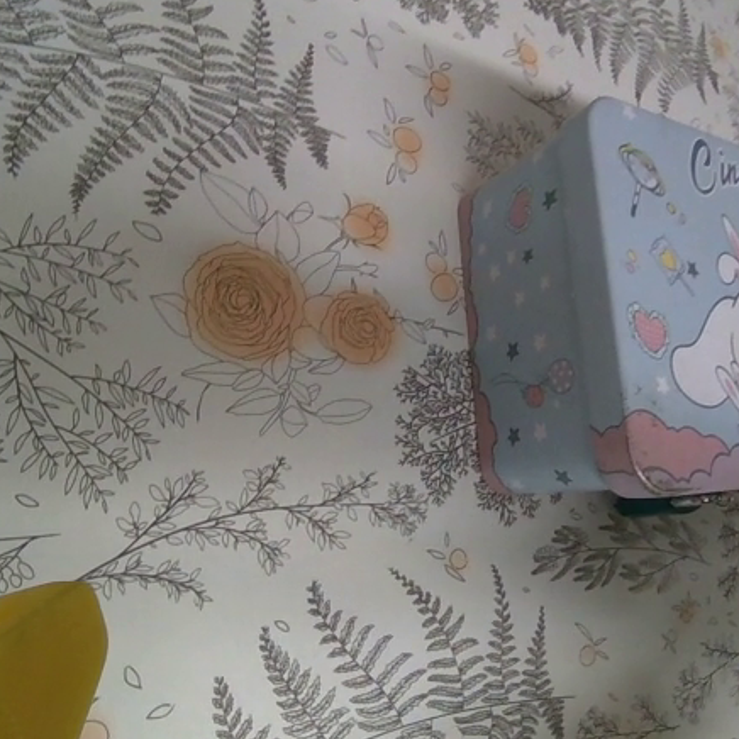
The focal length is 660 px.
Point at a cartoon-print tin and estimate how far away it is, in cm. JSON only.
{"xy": [673, 322], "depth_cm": 20.9}
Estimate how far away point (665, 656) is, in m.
0.28
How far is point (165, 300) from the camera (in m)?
0.20
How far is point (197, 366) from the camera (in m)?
0.20
